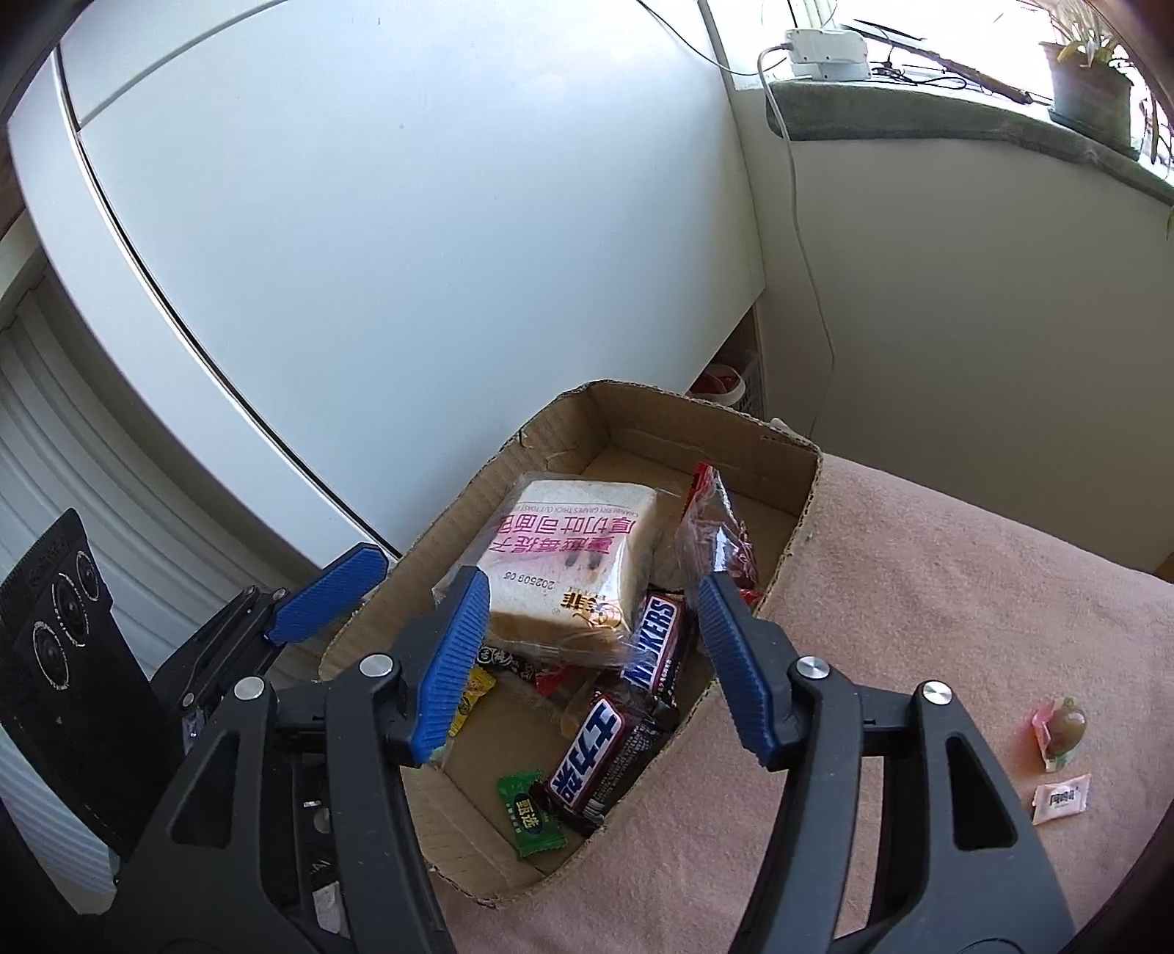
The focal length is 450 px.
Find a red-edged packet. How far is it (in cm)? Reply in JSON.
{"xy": [711, 541], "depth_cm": 19.8}
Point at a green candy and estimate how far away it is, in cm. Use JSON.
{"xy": [536, 833], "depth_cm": 16.1}
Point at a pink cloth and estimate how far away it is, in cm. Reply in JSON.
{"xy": [902, 584], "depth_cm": 19.0}
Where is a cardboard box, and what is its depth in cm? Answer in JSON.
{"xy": [605, 428], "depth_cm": 31.3}
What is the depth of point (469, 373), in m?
0.304
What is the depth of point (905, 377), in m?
0.533
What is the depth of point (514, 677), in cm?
22.7
